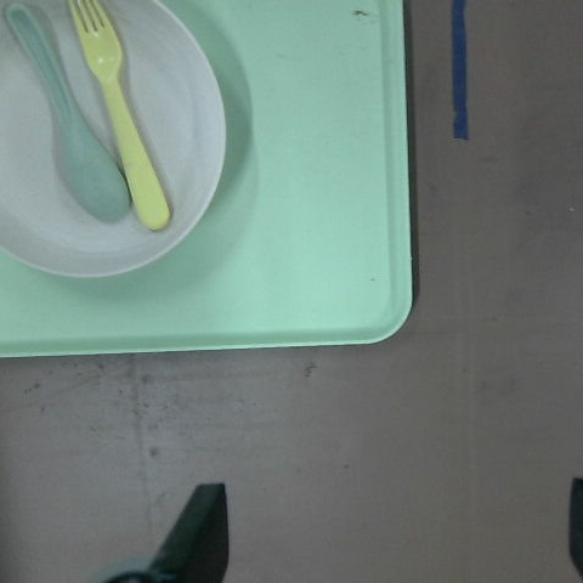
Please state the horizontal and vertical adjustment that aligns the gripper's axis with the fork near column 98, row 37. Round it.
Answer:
0.19m left, 0.21m up
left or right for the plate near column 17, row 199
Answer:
left
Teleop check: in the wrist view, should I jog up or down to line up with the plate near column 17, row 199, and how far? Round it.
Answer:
0.10m up
